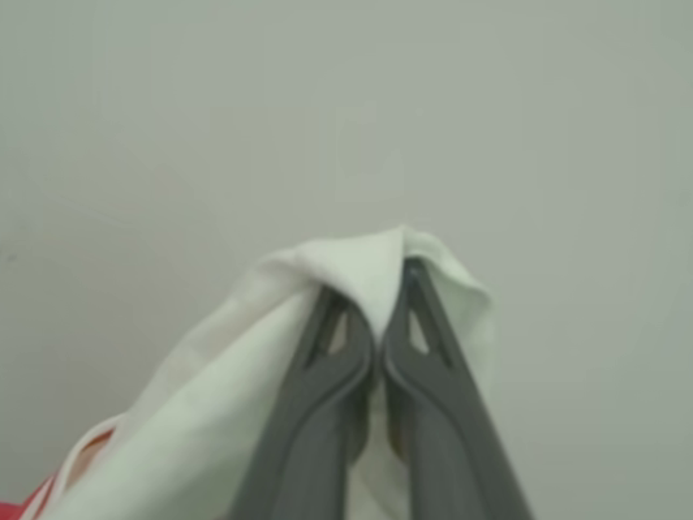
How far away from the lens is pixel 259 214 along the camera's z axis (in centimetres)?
40.7

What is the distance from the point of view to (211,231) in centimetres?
42.1

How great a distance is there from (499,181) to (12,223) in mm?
358

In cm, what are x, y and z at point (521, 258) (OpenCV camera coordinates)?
(9.9, -0.1, 35.3)

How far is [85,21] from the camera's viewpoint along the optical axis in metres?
0.433

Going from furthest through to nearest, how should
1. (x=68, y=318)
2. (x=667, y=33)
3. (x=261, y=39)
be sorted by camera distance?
(x=68, y=318) → (x=261, y=39) → (x=667, y=33)

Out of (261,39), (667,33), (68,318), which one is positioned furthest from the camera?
(68,318)

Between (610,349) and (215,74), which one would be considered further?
(215,74)

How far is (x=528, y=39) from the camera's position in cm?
34.4

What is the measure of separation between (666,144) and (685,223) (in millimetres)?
43

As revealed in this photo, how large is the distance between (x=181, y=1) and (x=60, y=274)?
0.213 meters

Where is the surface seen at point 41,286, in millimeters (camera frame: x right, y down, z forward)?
(-225, 19, 478)

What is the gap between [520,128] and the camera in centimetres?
34.5

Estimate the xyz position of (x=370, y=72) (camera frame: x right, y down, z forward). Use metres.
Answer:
(0.014, -0.110, 0.369)

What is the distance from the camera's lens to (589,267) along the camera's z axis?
341 millimetres

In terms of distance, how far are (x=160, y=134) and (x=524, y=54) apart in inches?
9.36

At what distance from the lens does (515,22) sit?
1.136 feet

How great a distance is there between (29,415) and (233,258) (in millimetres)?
224

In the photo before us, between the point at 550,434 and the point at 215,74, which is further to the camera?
the point at 215,74

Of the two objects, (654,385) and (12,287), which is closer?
(654,385)

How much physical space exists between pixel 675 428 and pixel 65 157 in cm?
42.7

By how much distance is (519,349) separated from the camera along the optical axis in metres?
0.361

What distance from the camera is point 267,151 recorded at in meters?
0.399
